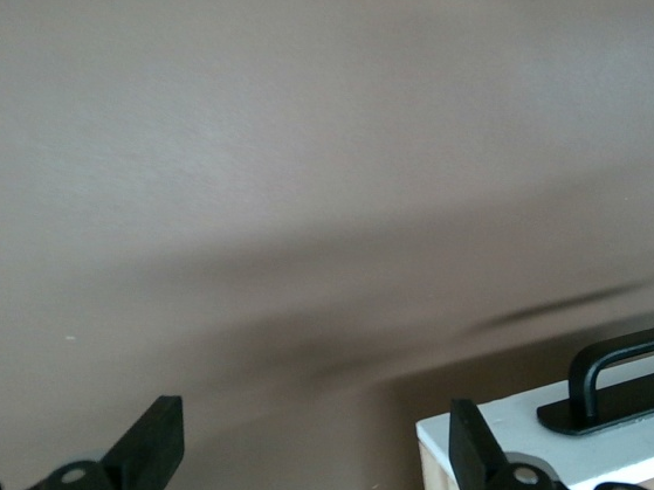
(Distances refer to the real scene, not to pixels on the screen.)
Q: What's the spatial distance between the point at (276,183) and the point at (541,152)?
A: 0.227 metres
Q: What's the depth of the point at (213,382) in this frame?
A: 0.337 metres
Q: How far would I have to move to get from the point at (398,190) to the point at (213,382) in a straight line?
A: 0.201 metres
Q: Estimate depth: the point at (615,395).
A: 0.241 metres
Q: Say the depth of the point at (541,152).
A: 0.378 metres
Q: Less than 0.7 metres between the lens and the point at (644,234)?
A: yes
